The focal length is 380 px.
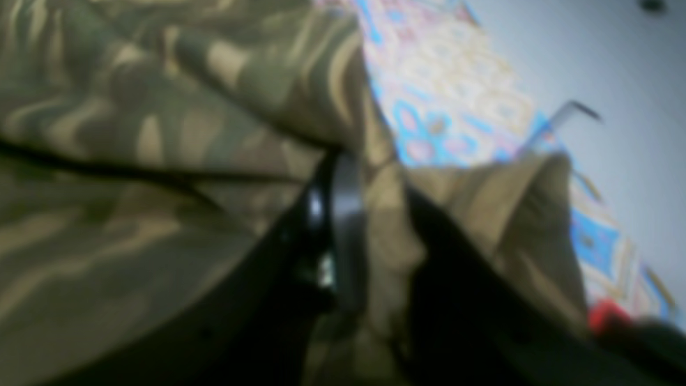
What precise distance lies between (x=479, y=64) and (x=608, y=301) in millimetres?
170

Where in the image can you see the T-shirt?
[91, 121]

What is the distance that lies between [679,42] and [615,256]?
0.243m

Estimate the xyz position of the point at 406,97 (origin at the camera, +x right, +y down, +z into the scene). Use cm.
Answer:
(3.8, -5.7, 22.6)

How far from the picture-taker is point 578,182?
0.190 m

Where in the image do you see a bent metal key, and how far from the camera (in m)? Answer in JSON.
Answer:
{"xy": [588, 112], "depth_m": 0.228}

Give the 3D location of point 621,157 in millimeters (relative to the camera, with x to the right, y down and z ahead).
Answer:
(156, -20, 204)

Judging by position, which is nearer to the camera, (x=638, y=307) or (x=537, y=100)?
(x=638, y=307)

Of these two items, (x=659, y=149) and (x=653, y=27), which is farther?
(x=653, y=27)

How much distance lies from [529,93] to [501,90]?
1.8 cm

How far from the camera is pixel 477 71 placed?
24.8 centimetres

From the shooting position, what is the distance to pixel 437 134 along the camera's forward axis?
0.207 m

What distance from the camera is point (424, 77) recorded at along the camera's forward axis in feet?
0.788

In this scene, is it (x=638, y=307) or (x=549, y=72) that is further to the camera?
(x=549, y=72)

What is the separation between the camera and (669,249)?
0.550ft

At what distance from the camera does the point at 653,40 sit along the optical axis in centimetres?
28.9

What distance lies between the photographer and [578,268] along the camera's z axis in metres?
0.146

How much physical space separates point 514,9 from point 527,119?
0.464ft

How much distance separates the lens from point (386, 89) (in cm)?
23.1
